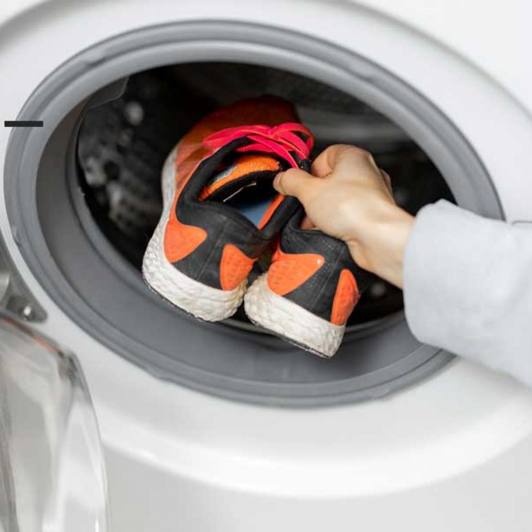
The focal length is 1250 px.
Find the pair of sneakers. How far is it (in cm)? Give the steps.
Pixel: (248, 228)
Opposite edges: (199, 122), (316, 354)
Apparent size = sqrt((316 - 199)**2 + (354 - 122)**2) = 260 px
True size ~ 20.0 cm
Depth = focal length * true size / apparent size = 1250 * 20.0 / 260 = 96.2 cm
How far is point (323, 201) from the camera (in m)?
0.913
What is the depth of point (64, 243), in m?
1.007
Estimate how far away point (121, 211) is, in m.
1.266
